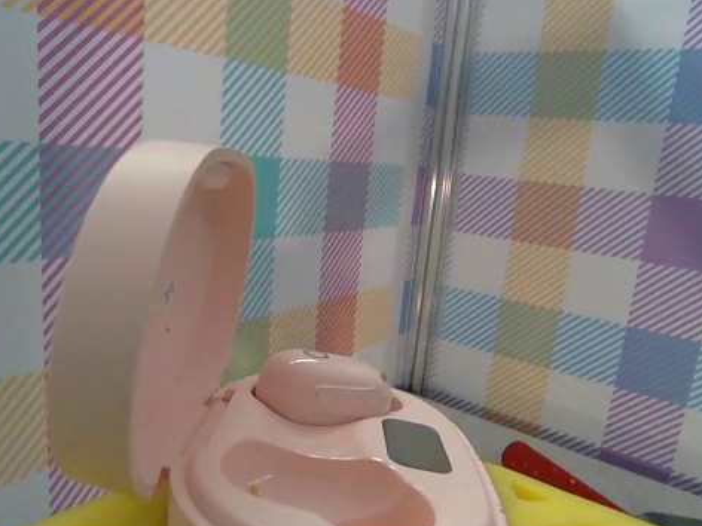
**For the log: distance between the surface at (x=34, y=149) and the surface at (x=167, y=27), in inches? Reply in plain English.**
The distance separating the surface at (x=34, y=149) and the surface at (x=167, y=27) is roughly 6.1in.

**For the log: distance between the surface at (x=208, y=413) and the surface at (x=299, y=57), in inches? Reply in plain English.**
The distance separating the surface at (x=208, y=413) and the surface at (x=299, y=57) is roughly 23.8in.

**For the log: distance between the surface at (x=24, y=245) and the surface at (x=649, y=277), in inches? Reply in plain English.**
The distance separating the surface at (x=24, y=245) and the surface at (x=649, y=277) is roughly 28.4in.

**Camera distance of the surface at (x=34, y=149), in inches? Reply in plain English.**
Relative to the camera, the surface at (x=34, y=149) sits at a depth of 16.5in.

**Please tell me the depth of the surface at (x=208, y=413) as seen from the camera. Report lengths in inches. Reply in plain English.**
From the lens, the surface at (x=208, y=413) is about 3.1in away.

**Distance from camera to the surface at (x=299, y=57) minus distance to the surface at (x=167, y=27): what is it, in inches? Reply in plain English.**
Taking the surface at (x=167, y=27) as the reference, the surface at (x=299, y=57) is farther away by 5.5in.

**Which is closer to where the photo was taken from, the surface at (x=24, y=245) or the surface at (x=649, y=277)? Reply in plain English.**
The surface at (x=24, y=245) and the surface at (x=649, y=277) differ in depth, and the closer of them is the surface at (x=24, y=245).

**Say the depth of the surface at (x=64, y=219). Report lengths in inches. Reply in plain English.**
The surface at (x=64, y=219) sits 17.6in from the camera.

